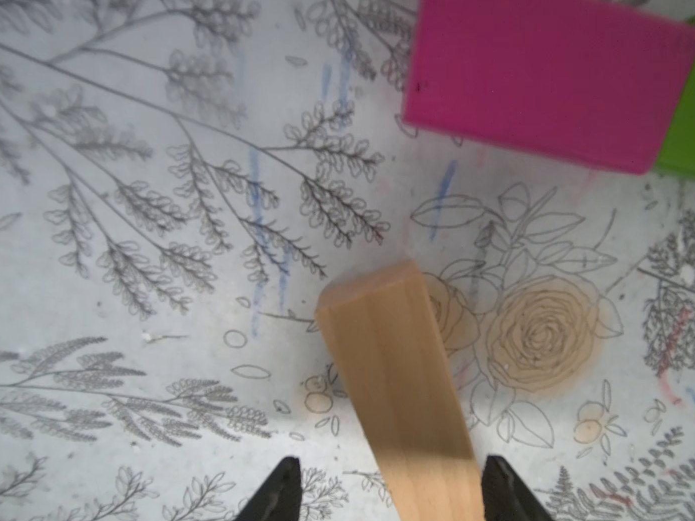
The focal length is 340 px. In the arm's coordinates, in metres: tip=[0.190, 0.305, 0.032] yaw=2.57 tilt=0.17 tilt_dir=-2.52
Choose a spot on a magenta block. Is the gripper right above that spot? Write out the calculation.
Magenta block: at (545, 69)
Where the gripper would land: (393, 463)
Error right in the image ≈ 0.033 m
Error up in the image ≈ 0.096 m
Image right, in the arm's axes = (cos(yaw), sin(yaw)) = (cos(2.57), sin(2.57)) = (-0.841, 0.541)
Image up, in the arm's axes = (-sin(yaw), cos(yaw)) = (-0.541, -0.841)
Move = error right * image right + error up * image up = 0.033 * (-0.841, 0.541) + 0.096 * (-0.541, -0.841) = (-0.080, -0.063) m
New position = tip + move = (0.190, 0.305) + (-0.080, -0.063) = (0.110, 0.242) m
Distance to move = sqrt((-0.080)^2 + (-0.063)^2) = 0.102 m
Lined up (within 0.02 m)? 0.102 >= 0.02, so no
